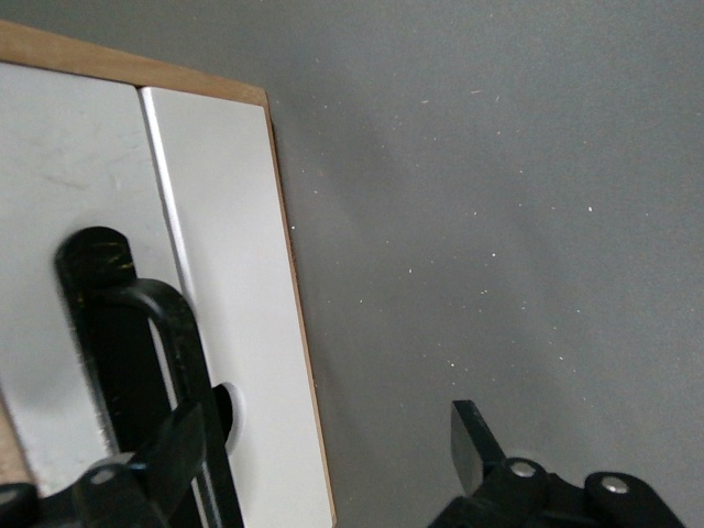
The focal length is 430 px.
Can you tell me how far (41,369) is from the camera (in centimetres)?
13.4

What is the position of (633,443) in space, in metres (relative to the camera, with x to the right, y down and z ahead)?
(0.182, 0.115, 0.277)

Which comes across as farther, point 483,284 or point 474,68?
point 483,284

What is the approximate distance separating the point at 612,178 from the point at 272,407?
0.244 metres

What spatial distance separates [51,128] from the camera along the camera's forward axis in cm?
14.1

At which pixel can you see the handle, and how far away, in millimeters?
(132,331), 165 millimeters

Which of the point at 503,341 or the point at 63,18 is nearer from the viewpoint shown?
the point at 503,341

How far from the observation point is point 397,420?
0.325m

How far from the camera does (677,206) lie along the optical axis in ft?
0.771

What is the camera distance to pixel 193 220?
7.99 inches

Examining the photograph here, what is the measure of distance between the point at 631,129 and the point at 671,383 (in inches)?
6.15

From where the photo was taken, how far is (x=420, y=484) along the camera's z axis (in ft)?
1.097

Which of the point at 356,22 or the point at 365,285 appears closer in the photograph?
the point at 356,22

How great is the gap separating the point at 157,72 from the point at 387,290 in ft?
0.615

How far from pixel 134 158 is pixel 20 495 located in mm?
124

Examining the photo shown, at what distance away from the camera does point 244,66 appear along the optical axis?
0.285 m

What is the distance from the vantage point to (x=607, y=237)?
24.9 centimetres

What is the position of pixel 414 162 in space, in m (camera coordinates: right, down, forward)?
(0.037, -0.068, 0.271)
